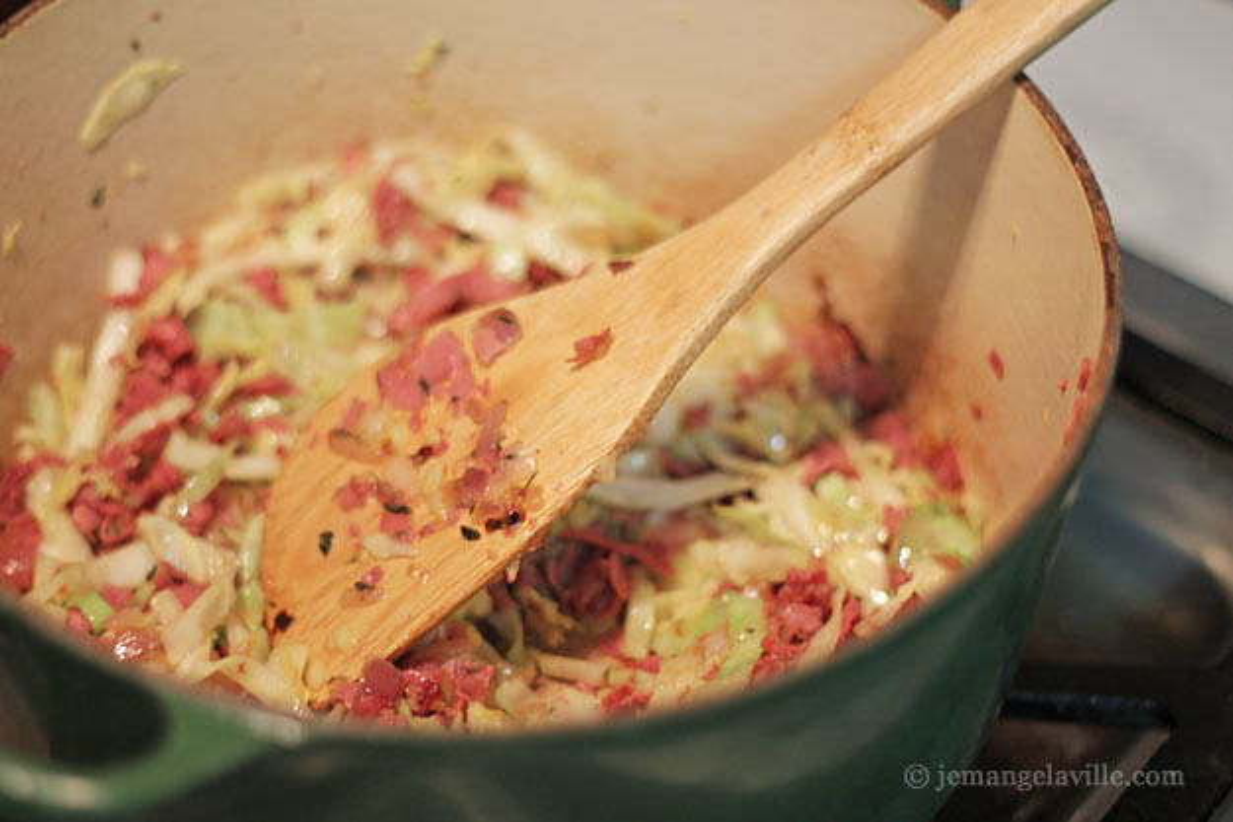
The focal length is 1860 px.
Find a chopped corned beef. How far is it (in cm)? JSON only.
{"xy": [429, 375], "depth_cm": 35.0}
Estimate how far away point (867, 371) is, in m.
0.388
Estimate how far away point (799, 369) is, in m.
0.392
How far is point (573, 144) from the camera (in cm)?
40.5
